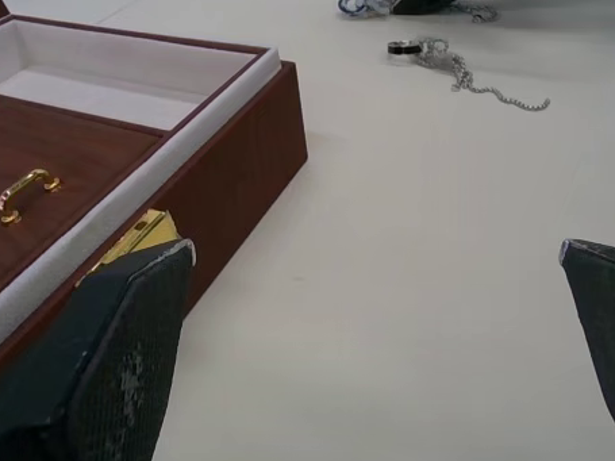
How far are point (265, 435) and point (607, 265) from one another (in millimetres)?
110

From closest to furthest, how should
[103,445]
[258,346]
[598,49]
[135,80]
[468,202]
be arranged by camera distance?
[103,445], [258,346], [468,202], [135,80], [598,49]

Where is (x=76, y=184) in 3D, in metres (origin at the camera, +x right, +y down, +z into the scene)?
(-0.068, -0.014, 0.158)

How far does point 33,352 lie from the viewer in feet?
0.209

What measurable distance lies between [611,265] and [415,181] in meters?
0.151

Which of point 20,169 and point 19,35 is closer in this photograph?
point 20,169

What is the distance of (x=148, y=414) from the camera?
7.8cm

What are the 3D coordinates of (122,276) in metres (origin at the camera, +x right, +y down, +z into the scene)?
(-0.026, 0.006, 0.076)

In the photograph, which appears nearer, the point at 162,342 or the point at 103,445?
the point at 103,445

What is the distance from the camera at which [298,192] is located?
0.771 feet

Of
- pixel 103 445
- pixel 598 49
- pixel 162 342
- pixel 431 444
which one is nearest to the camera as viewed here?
pixel 103 445

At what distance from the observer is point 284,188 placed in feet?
0.779

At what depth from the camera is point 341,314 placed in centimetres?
18.5

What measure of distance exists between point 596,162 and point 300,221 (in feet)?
0.429

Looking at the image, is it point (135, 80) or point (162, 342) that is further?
point (135, 80)

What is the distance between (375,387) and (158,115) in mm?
153

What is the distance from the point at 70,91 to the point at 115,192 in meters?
0.140

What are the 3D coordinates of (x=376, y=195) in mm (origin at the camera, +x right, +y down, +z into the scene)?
(30, -15, 227)

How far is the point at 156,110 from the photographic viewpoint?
0.798ft

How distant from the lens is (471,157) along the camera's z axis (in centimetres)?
23.7

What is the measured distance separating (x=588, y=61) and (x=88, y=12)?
367mm

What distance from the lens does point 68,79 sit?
27.2 centimetres

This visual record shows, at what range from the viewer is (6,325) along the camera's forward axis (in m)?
0.130
